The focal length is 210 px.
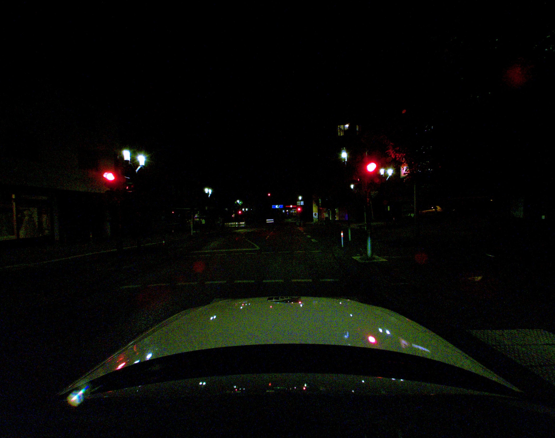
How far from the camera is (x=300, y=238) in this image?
1483cm

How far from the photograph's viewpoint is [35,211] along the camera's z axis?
13.1 metres

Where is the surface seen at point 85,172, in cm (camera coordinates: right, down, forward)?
(-1366, -314, 1448)

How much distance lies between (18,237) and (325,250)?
1810cm

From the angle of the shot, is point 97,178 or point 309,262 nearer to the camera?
point 309,262

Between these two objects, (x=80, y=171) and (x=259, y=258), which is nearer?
(x=259, y=258)

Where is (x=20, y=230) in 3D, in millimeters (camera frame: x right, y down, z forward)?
(-14400, 701, 11453)

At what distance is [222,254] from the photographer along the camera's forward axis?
29.8ft

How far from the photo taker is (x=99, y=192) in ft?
50.5

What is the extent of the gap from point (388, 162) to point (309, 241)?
7147 mm

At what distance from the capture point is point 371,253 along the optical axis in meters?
7.12

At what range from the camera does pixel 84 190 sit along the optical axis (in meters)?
14.4

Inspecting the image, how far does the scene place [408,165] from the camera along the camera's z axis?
542cm

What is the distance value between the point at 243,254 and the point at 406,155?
6.87 meters

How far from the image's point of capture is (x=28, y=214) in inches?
485

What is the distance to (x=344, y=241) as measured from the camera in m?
11.5

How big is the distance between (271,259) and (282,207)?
55.2 m

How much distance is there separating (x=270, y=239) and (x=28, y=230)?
1458 centimetres

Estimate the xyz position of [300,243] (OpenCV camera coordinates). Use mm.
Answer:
(1121, 1458, 11940)

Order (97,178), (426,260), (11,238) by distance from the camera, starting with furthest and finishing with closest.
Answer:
(97,178), (11,238), (426,260)

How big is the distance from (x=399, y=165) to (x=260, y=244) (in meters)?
8.17

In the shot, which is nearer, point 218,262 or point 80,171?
point 218,262

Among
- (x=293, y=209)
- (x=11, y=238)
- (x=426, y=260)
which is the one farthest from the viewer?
(x=293, y=209)
